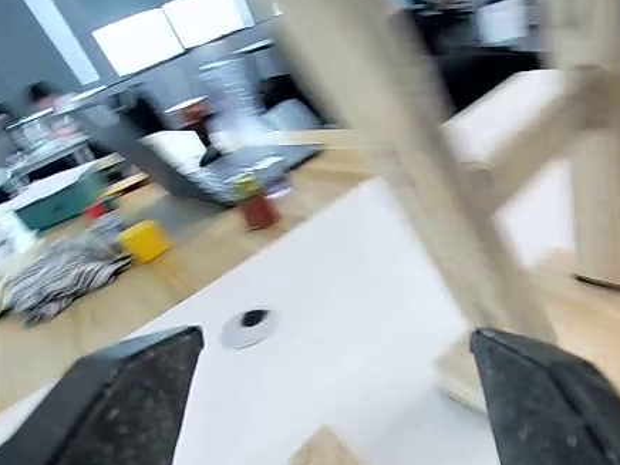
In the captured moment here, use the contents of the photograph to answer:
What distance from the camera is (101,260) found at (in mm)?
655

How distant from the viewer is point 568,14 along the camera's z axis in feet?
0.640

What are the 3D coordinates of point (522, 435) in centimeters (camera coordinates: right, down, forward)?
(3.7, 3.5, 7.0)

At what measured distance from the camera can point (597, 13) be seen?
0.191m

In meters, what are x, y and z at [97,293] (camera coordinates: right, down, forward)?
(-0.289, 0.085, 0.591)

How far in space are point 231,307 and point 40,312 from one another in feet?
1.092

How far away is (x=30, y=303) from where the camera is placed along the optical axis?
59.9 cm

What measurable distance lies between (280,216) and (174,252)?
0.534ft

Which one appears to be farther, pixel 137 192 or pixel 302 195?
pixel 137 192

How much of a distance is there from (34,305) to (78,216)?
0.435m

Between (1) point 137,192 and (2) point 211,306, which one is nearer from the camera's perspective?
(2) point 211,306

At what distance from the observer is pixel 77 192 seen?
3.283 feet

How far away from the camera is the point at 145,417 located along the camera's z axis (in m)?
0.070

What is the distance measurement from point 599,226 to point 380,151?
0.539 feet

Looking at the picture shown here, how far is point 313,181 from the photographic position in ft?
2.238

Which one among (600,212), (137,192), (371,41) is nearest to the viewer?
(371,41)

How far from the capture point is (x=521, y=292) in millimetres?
166
